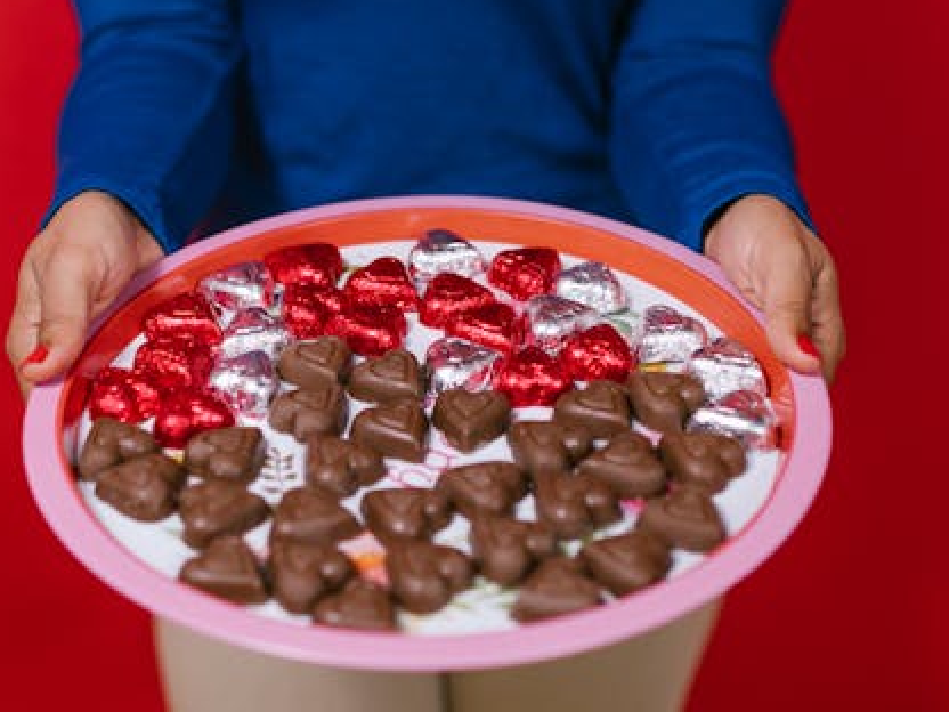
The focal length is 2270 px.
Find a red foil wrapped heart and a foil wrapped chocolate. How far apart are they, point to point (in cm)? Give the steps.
Red foil wrapped heart: at (368, 329), depth ≈ 102.2 cm
Foil wrapped chocolate: at (740, 418), depth ≈ 96.0 cm
Gap across the image ≈ 16.3 cm
Depth gap = 102.2 - 96.0 = 6.2 cm
Total distance = √(gap across the image² + depth gap²) = √(16.3² + 6.2²) = 17.4 cm
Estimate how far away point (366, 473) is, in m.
0.934
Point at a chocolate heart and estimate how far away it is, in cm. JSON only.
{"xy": [555, 592], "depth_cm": 86.3}
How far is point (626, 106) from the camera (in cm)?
119.7
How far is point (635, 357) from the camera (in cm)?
102.3
